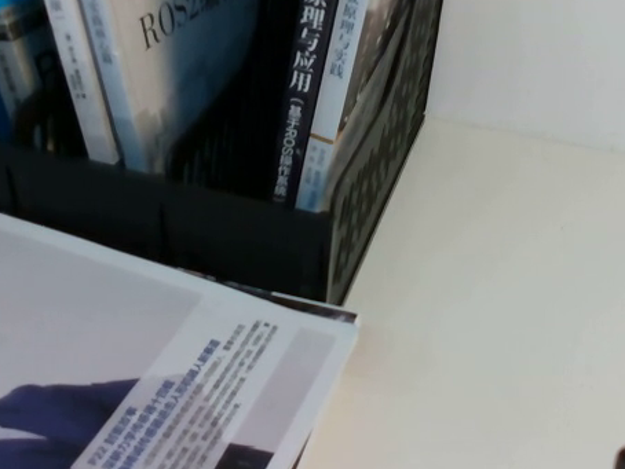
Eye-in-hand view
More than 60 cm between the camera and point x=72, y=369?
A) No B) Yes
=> A) No
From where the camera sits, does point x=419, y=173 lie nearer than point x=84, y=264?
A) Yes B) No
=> B) No
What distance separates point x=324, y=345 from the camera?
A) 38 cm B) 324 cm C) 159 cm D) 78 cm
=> A) 38 cm
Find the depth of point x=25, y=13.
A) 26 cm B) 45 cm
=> B) 45 cm
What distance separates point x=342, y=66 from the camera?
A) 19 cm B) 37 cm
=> B) 37 cm
